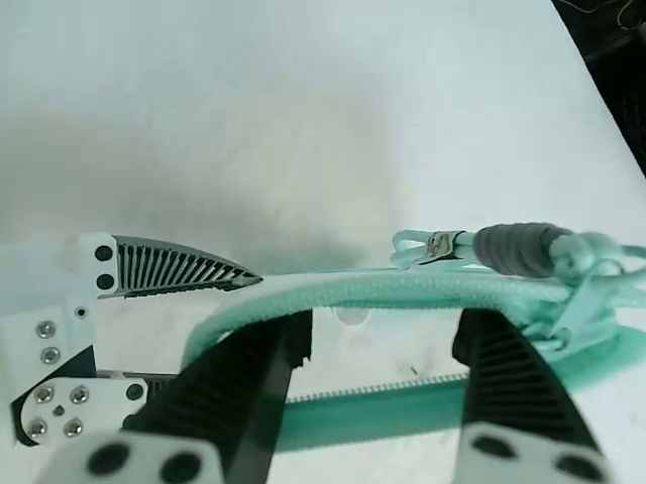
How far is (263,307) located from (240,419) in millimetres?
35

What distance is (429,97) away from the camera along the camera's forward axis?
1.215 feet

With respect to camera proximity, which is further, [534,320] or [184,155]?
[184,155]

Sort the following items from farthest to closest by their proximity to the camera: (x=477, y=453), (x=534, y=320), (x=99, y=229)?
(x=99, y=229) > (x=534, y=320) > (x=477, y=453)

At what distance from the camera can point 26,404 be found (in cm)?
14.7

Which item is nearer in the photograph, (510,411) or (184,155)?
(510,411)

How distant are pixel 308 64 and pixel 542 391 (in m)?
0.312

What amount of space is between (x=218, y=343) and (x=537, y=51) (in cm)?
40.6

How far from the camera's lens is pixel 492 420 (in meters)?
0.084

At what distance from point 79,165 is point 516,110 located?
339 mm

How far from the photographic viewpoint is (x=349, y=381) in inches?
12.94

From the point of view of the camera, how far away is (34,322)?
14.9cm

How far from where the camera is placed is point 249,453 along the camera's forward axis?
89 millimetres

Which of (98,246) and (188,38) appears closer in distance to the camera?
(98,246)

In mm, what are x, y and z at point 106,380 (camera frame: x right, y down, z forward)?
(-79, 49, 161)

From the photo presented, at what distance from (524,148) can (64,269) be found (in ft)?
1.156

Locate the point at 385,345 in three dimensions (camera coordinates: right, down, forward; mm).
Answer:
(39, 77, 338)

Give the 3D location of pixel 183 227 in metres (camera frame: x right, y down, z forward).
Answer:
(-0.101, -0.010, 0.310)

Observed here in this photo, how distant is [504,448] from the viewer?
0.251 ft

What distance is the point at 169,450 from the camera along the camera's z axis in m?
0.075

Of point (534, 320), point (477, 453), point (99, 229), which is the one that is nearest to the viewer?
point (477, 453)

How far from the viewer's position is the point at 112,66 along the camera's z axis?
31.1 cm
